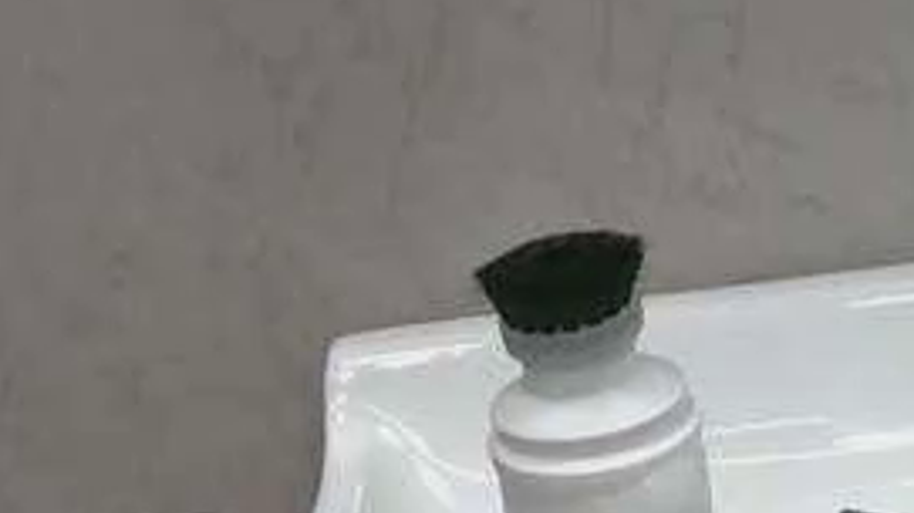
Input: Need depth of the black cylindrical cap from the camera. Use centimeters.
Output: That's 23.5 cm.
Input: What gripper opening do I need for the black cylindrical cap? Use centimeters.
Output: Looks like 2.9 cm.
